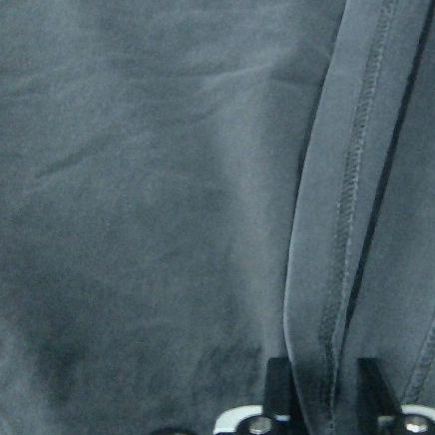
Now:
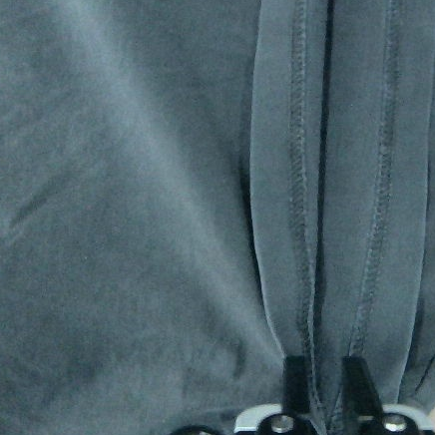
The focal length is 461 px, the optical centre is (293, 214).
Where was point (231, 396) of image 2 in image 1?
out of view
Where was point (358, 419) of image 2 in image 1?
on the gripper
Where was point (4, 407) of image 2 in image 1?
out of view
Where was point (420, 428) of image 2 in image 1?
on the gripper
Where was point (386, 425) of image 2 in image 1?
on the gripper
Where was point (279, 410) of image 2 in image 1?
on the gripper
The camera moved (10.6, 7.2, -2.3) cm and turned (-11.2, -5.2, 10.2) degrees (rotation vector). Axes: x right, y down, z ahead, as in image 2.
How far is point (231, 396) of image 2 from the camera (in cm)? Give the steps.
In image 1: out of view, so can't triangulate
Depth ≈ 21.6 cm
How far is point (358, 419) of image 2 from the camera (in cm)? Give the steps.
In image 1: it moves with the camera, so can't triangulate
Depth ≈ 12.2 cm
